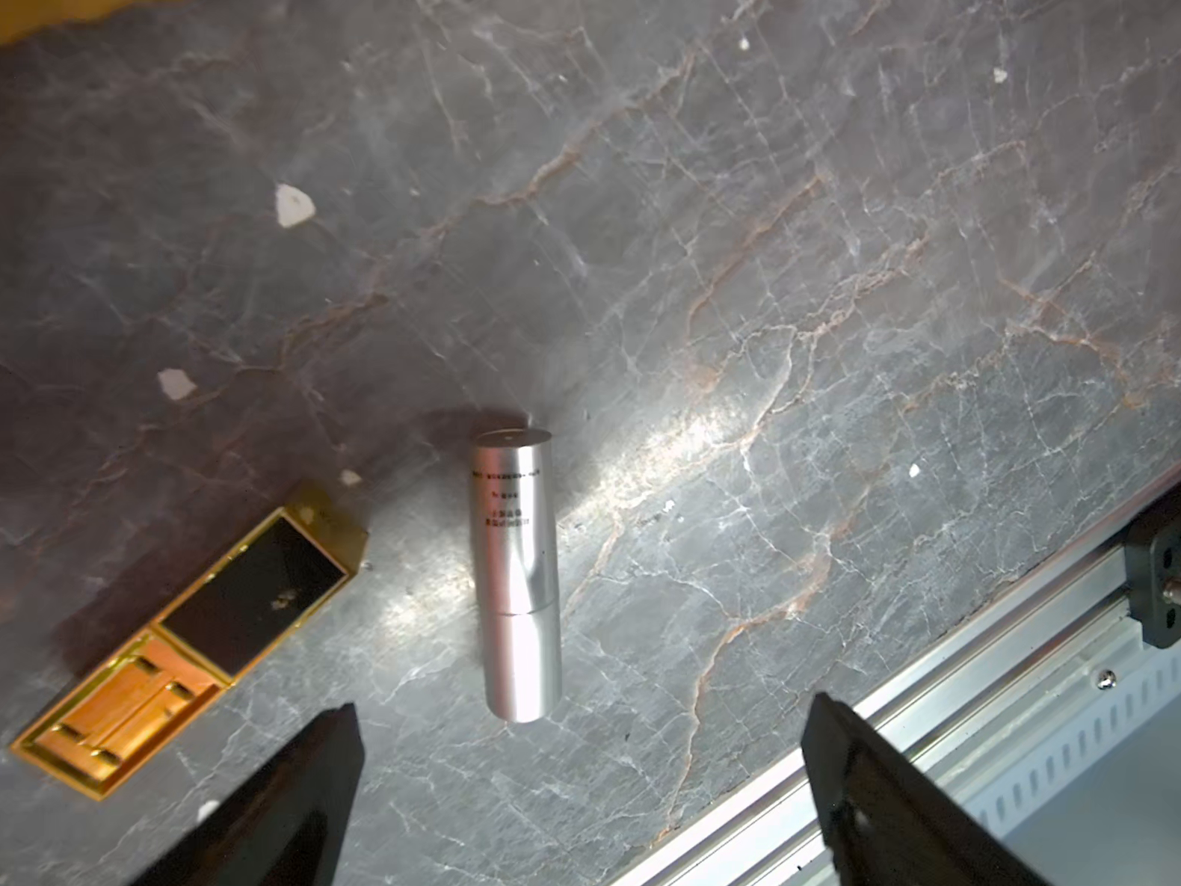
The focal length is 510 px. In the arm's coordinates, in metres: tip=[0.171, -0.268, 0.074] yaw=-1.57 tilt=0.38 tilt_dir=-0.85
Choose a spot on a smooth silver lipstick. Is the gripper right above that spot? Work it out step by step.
Smooth silver lipstick: at (515, 573)
Where the gripper would land: (534, 600)
Offset right in the image ≈ -0.005 m
Offset up in the image ≈ 0.008 m
Image right, in the arm's axes = (cos(yaw), sin(yaw)) = (cos(-1.57), sin(-1.57)) = (0.001, -1.000)
Image up, in the arm's axes = (-sin(yaw), cos(yaw)) = (1.000, 0.001)
Move = offset right × image right + offset up × image up = -0.005 × (0.001, -1.000) + 0.008 × (1.000, 0.001) = (0.008, 0.005) m
New position = tip + move = (0.171, -0.268) + (0.008, 0.005) = (0.179, -0.263) m
Length of the move = √(0.008² + 0.005²) = 0.009 m
Lined up (within 0.02 m)? 0.009 < 0.02, so yes
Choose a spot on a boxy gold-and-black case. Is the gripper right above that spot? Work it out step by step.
Boxy gold-and-black case: at (197, 637)
Where the gripper would land: (534, 600)
Offset right in the image ≈ -0.078 m
Offset up in the image ≈ 0.006 m (measured parallel to the ground, though from here the point appears below the landing spot)
Image right, in the arm's axes = (cos(yaw), sin(yaw)) = (cos(-1.57), sin(-1.57)) = (0.001, -1.000)
Image up, in the arm's axes = (-sin(yaw), cos(yaw)) = (1.000, 0.001)
Move = offset right × image right + offset up × image up = -0.078 × (0.001, -1.000) + 0.006 × (1.000, 0.001) = (0.006, 0.078) m
New position = tip + move = (0.171, -0.268) + (0.006, 0.078) = (0.177, -0.190) m
Length of the move = √(0.006² + 0.078²) = 0.078 m
Lined up (within 0.02 m)? 0.078 ≥ 0.02, so no
